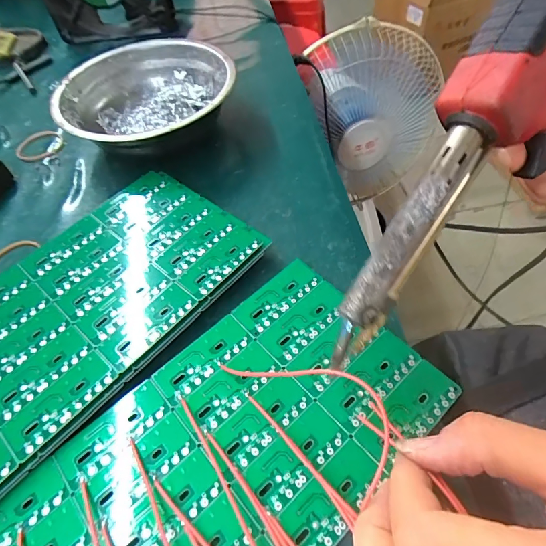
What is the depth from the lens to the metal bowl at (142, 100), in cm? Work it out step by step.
Edge pixels: (54, 121), (233, 61)
True span parallel to the image plane ≈ 14.3 cm
Apparent span = √((233 - 54)² + (121 - 61)²) = 189 px
Focal length ≈ 380 px
Depth = focal length × true span / apparent span = 380 × 14.3 / 189 = 28.8 cm
